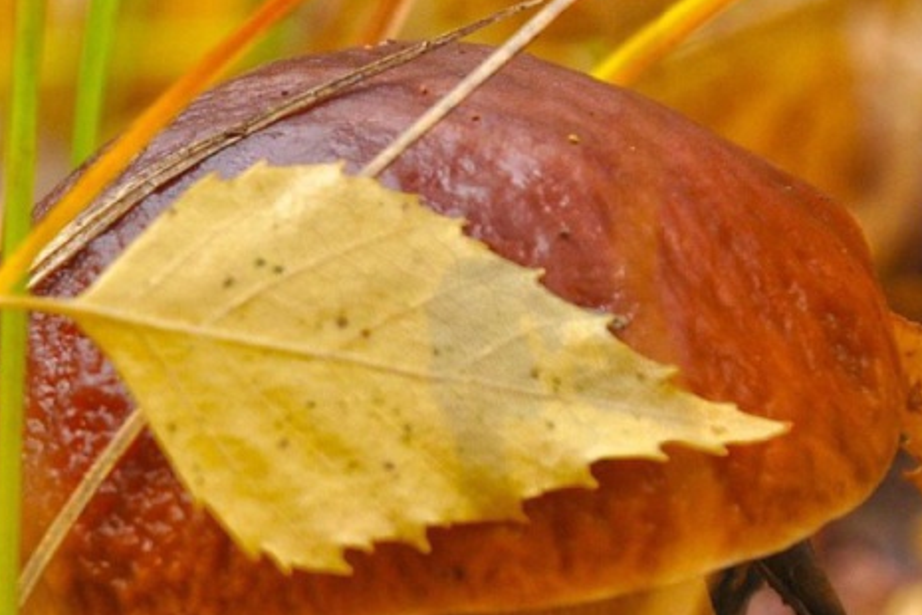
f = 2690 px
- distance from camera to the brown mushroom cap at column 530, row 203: 23.5 cm.
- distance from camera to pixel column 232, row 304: 20.8 cm.
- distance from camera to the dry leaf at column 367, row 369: 20.7 cm.
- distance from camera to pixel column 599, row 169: 23.9 cm.
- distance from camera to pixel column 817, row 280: 24.5 cm.
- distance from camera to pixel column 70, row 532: 23.1 cm.
